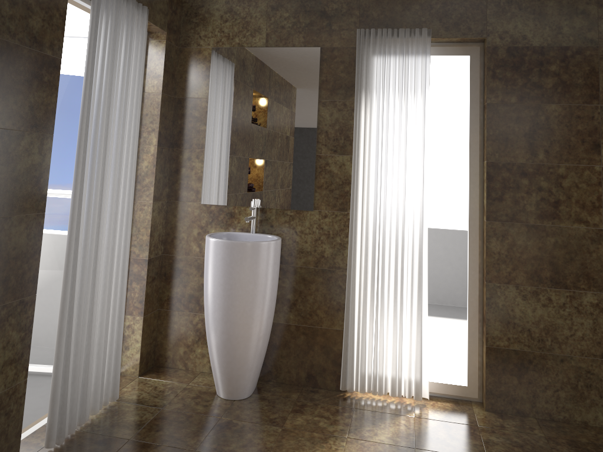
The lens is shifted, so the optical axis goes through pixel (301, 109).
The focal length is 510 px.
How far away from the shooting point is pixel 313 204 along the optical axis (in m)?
3.26

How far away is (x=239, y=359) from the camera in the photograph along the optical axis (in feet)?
9.41

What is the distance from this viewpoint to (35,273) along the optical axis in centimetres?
226

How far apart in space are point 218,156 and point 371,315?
1395 millimetres

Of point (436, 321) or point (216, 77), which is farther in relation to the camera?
point (436, 321)

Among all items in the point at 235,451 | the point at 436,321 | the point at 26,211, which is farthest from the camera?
the point at 436,321

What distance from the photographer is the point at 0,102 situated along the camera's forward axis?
2.05m

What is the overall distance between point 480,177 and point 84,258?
2.32 meters

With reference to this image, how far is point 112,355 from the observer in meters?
2.80

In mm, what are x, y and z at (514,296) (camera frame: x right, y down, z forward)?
(1239, 1094, 2961)

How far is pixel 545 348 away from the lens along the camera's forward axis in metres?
2.89

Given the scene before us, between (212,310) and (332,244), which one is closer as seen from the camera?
(212,310)

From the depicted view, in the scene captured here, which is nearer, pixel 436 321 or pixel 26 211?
pixel 26 211

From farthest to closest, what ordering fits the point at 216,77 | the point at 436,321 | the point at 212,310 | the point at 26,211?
the point at 436,321, the point at 216,77, the point at 212,310, the point at 26,211

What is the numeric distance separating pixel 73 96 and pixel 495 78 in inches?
107

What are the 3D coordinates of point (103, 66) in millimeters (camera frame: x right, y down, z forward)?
(-1027, -219, 2639)

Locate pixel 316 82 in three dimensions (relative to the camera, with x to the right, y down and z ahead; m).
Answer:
(0.10, -0.18, 3.36)

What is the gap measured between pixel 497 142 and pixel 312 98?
118cm

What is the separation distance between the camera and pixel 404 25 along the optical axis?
3.30 meters

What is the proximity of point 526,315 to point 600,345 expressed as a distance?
1.34 feet

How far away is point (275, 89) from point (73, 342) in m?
1.83

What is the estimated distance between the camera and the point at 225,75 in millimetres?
3501

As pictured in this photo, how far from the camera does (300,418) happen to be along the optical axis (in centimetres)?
273
